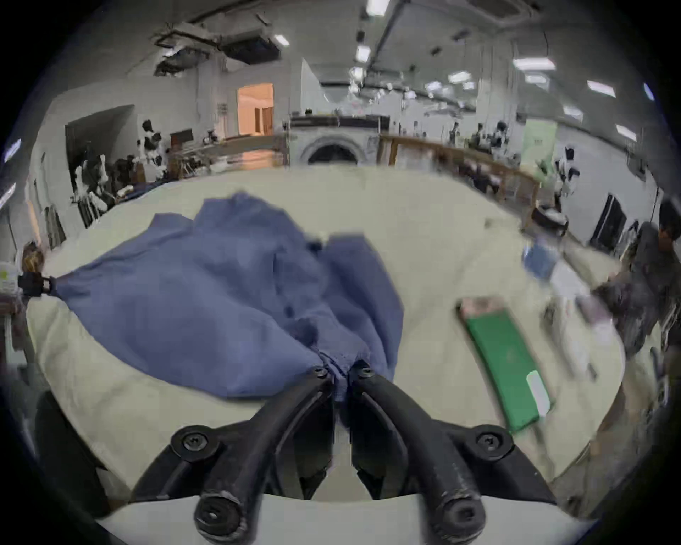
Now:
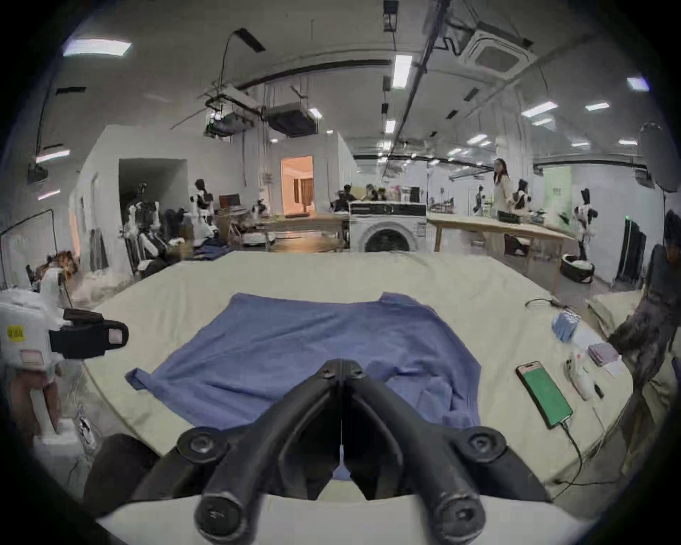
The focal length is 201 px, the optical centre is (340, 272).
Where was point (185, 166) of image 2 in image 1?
[133, 111]
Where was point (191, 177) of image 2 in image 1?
[140, 120]
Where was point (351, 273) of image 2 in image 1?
[264, 181]
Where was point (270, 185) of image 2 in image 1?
[225, 116]
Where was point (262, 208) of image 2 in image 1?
[214, 139]
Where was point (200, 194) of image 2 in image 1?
[148, 135]
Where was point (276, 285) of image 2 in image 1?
[178, 203]
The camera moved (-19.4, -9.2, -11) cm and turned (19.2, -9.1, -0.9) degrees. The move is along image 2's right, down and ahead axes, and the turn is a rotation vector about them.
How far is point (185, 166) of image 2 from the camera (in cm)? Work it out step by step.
Same point in image 1: (133, 111)
Lens distortion: too large to triangulate
Depth by eye: about 358.0 cm
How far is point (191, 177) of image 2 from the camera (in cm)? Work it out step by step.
Same point in image 1: (140, 120)
Lens distortion: too large to triangulate
Depth by eye: about 379.8 cm
